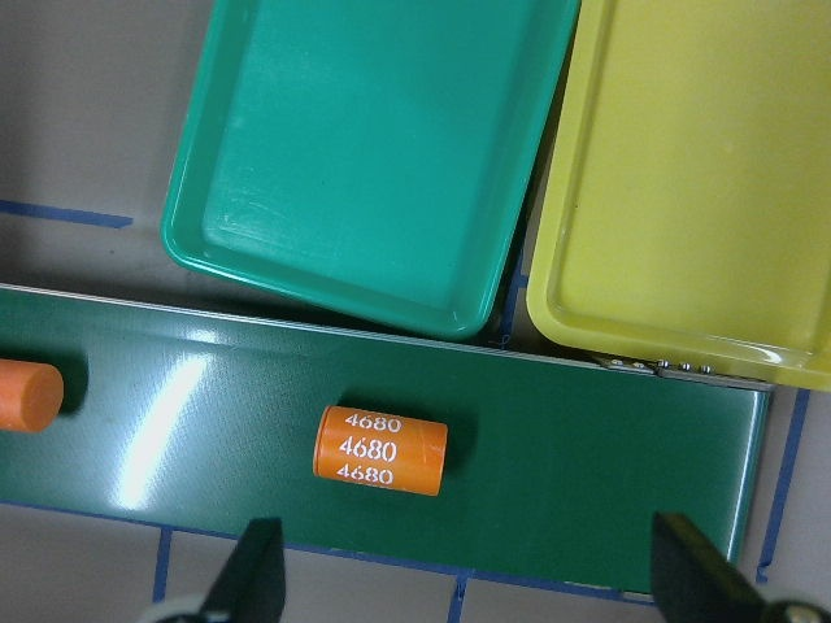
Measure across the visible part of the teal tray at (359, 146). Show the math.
Real size ≈ 25.1 cm
Edge pixels: (196, 84), (529, 175)
Apparent size = √((529 − 196)² + (175 − 84)²) = 345 px
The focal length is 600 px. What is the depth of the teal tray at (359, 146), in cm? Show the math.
Depth = focal length × real size ÷ apparent size = 600 × 25.1 ÷ 345 = 43.7 cm
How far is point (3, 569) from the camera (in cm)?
49.9
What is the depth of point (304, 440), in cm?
41.3
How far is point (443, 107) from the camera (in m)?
0.46
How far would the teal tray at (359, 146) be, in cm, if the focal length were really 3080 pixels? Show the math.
Depth = focal length × real size ÷ apparent size = 3080 × 25.1 ÷ 345 = 224.1 cm
